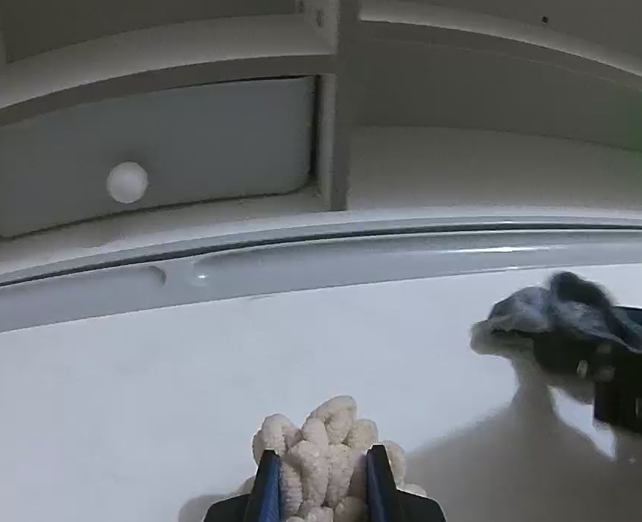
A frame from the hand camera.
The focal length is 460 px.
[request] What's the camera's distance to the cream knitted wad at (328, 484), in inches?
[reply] 4.2 inches
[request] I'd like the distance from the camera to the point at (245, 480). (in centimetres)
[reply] 15.8 centimetres
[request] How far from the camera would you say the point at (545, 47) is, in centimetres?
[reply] 24.6 centimetres
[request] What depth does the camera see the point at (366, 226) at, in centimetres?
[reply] 28.7 centimetres
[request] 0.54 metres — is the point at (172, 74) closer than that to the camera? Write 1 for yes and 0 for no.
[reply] 1
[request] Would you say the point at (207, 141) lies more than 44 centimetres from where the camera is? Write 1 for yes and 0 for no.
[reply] 0
